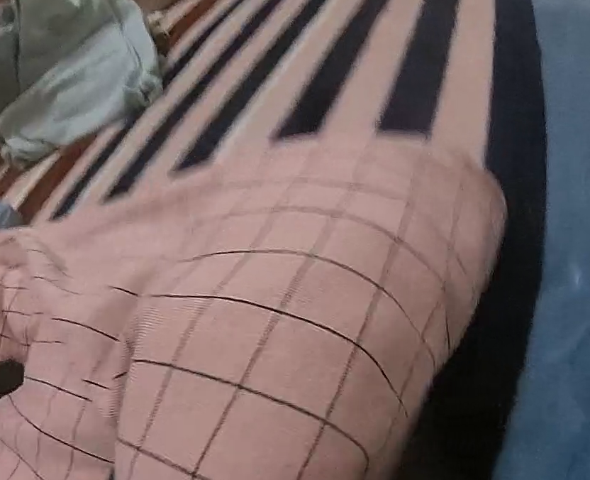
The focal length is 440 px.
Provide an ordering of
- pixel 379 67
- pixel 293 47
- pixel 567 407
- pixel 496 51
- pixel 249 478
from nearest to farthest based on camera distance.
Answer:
1. pixel 249 478
2. pixel 567 407
3. pixel 496 51
4. pixel 379 67
5. pixel 293 47

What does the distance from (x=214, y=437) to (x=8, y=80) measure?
0.581m

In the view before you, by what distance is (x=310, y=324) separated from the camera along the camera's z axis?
0.259 ft

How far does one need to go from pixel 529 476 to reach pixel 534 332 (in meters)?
0.048

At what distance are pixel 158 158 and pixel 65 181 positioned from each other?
0.137m

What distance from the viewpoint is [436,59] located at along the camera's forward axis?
262 millimetres

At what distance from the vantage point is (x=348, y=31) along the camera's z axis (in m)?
0.333

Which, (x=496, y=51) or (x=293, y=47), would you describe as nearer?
(x=496, y=51)

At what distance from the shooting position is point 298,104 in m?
0.286

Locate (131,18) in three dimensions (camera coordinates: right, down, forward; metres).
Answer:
(-0.200, -0.320, 0.522)

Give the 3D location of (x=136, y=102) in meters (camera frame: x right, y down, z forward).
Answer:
(-0.150, -0.145, 0.408)

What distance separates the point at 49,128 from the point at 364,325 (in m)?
0.512

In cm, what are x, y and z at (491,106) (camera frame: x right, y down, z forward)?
(10.8, -7.7, 21.4)

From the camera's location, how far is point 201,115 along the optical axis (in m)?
0.338

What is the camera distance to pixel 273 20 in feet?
1.383

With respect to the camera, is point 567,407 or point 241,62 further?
point 241,62

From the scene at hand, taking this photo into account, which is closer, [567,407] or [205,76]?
[567,407]

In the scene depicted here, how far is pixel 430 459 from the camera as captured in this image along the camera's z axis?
12.1cm

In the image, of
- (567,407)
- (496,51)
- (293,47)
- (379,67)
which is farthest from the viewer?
(293,47)

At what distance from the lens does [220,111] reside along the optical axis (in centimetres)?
32.9

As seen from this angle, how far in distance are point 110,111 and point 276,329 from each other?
423 millimetres

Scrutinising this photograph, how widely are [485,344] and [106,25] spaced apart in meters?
0.593

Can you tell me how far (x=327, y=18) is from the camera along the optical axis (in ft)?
1.212
